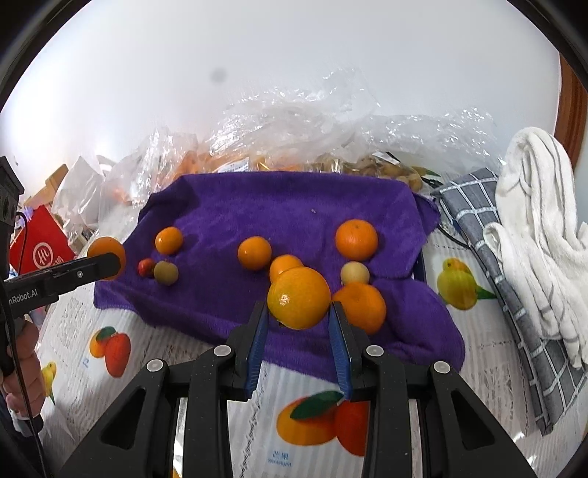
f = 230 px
From this vantage point, how far off is the purple towel at (x=279, y=206)?
=> around 28.2 centimetres
What's the spatial distance between the surface at (x=141, y=352) and the purple towel at (x=279, y=206)?
=> around 23.4 centimetres
Distance from camera: which is greater, the surface at (x=291, y=107) or the surface at (x=319, y=360)?
=> the surface at (x=291, y=107)
quick q: the surface at (x=155, y=194) under 48 centimetres from the cam?
=> yes
